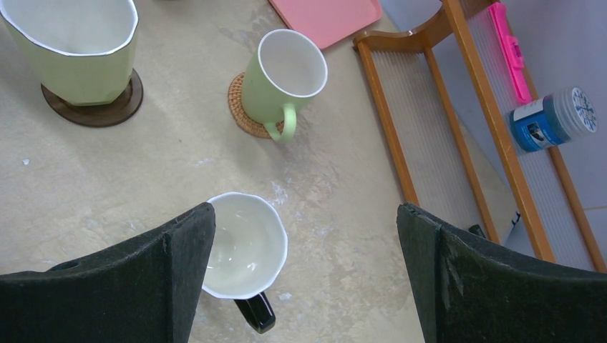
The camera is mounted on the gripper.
If the robot kept only the left half of the image, would the part of the wooden rack @ (397,55) still be visible?

No

Scanning the picture right to left like Arabic text, which would you reach first, the blue-and-white can @ (555,119) or the light green cup @ (285,74)?

The blue-and-white can

